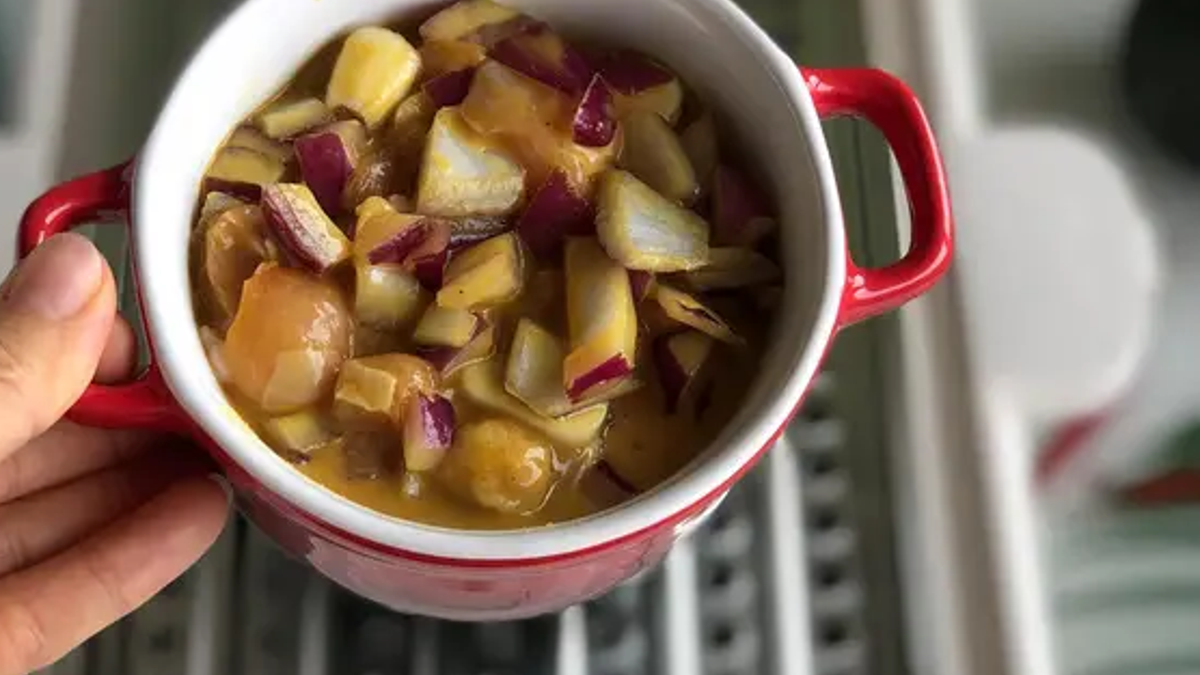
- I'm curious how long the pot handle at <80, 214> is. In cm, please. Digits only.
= 4.9
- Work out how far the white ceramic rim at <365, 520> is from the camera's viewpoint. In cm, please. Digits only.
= 52.4
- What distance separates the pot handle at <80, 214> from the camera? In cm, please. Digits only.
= 56.8
